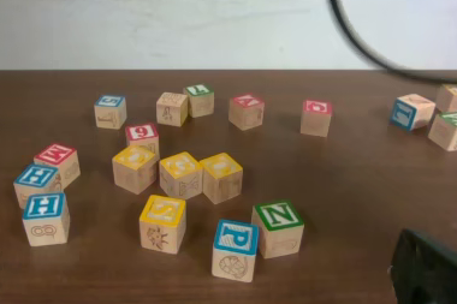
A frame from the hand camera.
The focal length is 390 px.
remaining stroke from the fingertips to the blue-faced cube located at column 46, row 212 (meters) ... 0.172
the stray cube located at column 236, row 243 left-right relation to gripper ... right
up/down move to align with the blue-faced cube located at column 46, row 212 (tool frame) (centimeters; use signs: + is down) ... 12.6
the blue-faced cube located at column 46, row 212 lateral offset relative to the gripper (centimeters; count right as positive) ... -10.2
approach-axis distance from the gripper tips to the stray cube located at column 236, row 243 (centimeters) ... 14.1
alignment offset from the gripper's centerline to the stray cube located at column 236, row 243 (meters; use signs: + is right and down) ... (0.043, 0.128)
